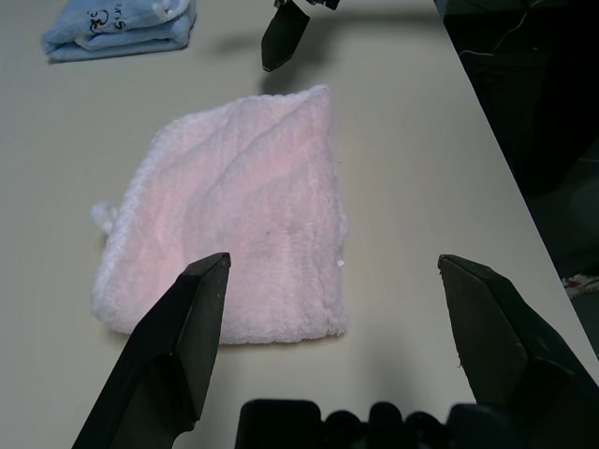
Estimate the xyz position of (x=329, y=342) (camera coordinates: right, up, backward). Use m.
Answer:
(0.014, -0.055, -0.179)

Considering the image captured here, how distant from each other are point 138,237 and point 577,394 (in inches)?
7.51

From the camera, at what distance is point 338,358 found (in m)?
0.174

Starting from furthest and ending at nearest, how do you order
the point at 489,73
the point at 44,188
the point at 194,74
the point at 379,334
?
the point at 489,73, the point at 194,74, the point at 44,188, the point at 379,334

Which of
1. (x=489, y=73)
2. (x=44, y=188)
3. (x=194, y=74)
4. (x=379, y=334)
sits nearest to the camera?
(x=379, y=334)

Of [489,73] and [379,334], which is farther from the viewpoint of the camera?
[489,73]

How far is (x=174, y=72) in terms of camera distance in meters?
0.384

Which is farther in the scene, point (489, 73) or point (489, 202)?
point (489, 73)

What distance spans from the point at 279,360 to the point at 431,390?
0.070 m

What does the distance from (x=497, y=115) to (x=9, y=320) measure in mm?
1352

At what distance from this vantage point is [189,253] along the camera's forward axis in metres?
0.193

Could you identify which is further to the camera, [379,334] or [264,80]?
[264,80]

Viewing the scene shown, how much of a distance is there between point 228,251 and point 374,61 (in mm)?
268

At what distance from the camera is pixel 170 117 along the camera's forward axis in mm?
326

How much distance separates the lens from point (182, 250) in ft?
0.641

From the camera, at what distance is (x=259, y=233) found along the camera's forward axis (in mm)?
187

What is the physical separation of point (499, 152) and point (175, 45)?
35.9cm

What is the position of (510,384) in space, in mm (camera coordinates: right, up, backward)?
(45, -33, -78)

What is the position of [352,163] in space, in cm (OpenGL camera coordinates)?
(3.7, 4.7, -26.3)

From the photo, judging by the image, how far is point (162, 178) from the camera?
21.9cm

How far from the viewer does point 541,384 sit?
0.236ft

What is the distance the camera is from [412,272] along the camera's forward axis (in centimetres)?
20.0

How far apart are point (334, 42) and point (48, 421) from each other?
0.397 meters
